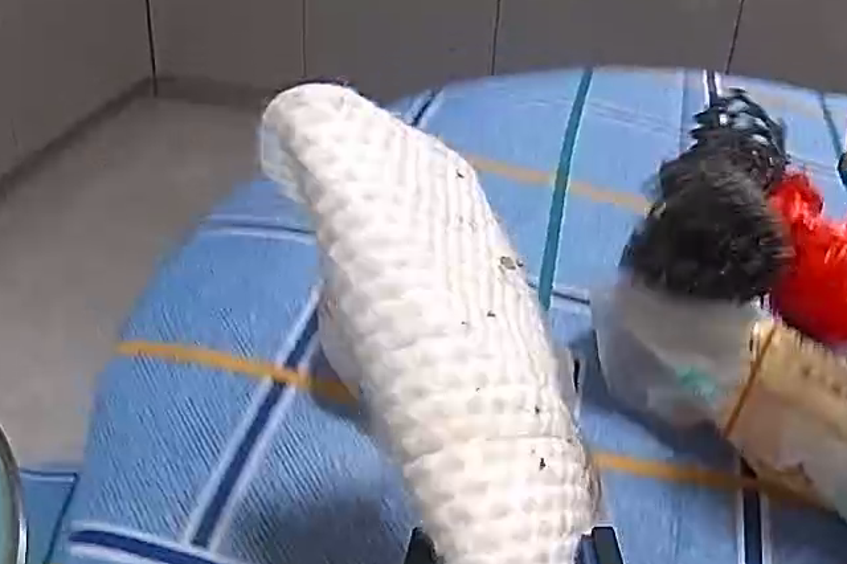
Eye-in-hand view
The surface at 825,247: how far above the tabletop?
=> 4.3 centimetres
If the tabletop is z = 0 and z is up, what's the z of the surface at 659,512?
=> 0.0 centimetres
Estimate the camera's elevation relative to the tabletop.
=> 17.8 centimetres
